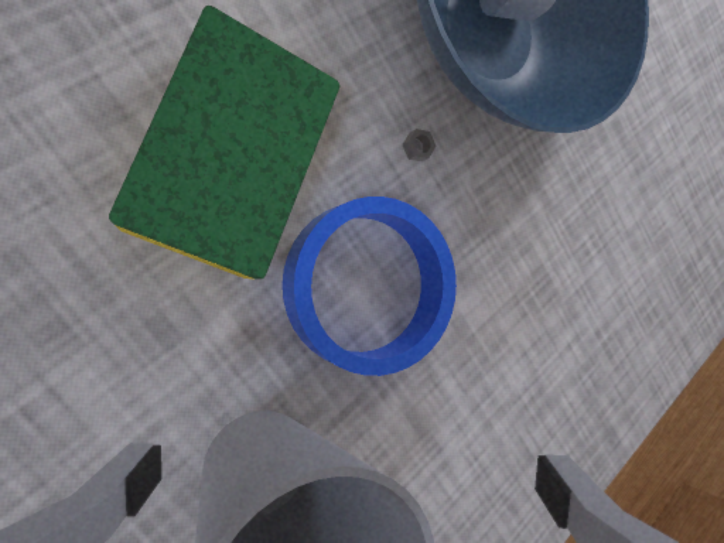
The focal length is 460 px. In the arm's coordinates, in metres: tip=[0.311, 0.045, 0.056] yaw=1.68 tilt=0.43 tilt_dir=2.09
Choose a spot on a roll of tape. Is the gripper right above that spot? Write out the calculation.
Roll of tape: pixel (430, 290)
Where the gripper would land: (267, 381)
Offset right in the picture ≈ 0.090 m
Offset up in the picture ≈ 0.050 m
Picture right, in the arm's axes = (cos(yaw), sin(yaw)) = (cos(1.68), sin(1.68)) = (-0.109, 0.994)
Picture up, in the arm's axes = (-sin(yaw), cos(yaw)) = (-0.994, -0.109)
Move = offset right × picture right + offset up × picture up = 0.090 × (-0.109, 0.994) + 0.050 × (-0.994, -0.109) = (-0.060, 0.084) m
New position = tip + move = (0.311, 0.045) + (-0.060, 0.084) = (0.251, 0.129) m
Distance to move = √((-0.060)² + 0.084²) = 0.103 m
Lined up (within 0.02 m)? 0.103 ≥ 0.02, so no
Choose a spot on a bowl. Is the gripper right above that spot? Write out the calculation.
Bowl: pixel (542, 60)
Where the gripper would land: (267, 381)
Offset right in the picture ≈ 0.175 m
Offset up in the picture ≈ 0.206 m
Picture right, in the arm's axes = (cos(yaw), sin(yaw)) = (cos(1.68), sin(1.68)) = (-0.109, 0.994)
Picture up, in the arm's axes = (-sin(yaw), cos(yaw)) = (-0.994, -0.109)
Move = offset right × picture right + offset up × picture up = 0.175 × (-0.109, 0.994) + 0.206 × (-0.994, -0.109) = (-0.224, 0.151) m
New position = tip + move = (0.311, 0.045) + (-0.224, 0.151) = (0.087, 0.196) m
Distance to move = √((-0.224)² + 0.151²) = 0.270 m
Lined up (within 0.02 m)? 0.270 ≥ 0.02, so no
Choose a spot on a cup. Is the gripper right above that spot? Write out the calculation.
Cup: pixel (308, 512)
Where the gripper would land: (267, 381)
Offset right in the picture ≈ 0.018 m
Offset up in the picture ≈ -0.059 m
Picture right, in the arm's axes = (cos(yaw), sin(yaw)) = (cos(1.68), sin(1.68)) = (-0.109, 0.994)
Picture up, in the arm's axes = (-sin(yaw), cos(yaw)) = (-0.994, -0.109)
Move = offset right × picture right + offset up × picture up = 0.018 × (-0.109, 0.994) + (-0.059) × (-0.994, -0.109) = (0.057, 0.024) m
New position = tip + move = (0.311, 0.045) + (0.057, 0.024) = (0.368, 0.069) m
Distance to move = √(0.057² + 0.024²) = 0.062 m
Lined up (within 0.02 m)? 0.062 ≥ 0.02, so no
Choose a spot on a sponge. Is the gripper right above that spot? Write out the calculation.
Sponge: pixel (226, 149)
Where the gripper would land: (267, 381)
Offset right in the picture ≈ -0.029 m
Offset up in the picture ≈ 0.108 m
Picture right, in the arm's axes = (cos(yaw), sin(yaw)) = (cos(1.68), sin(1.68)) = (-0.109, 0.994)
Picture up, in the arm's axes = (-sin(yaw), cos(yaw)) = (-0.994, -0.109)
Move = offset right × picture right + offset up × picture up = -0.029 × (-0.109, 0.994) + 0.108 × (-0.994, -0.109) = (-0.104, -0.041) m
New position = tip + move = (0.311, 0.045) + (-0.104, -0.041) = (0.207, 0.004) m
Distance to move = √((-0.104)² + (-0.041)²) = 0.112 m
Lined up (within 0.02 m)? 0.112 ≥ 0.02, so no
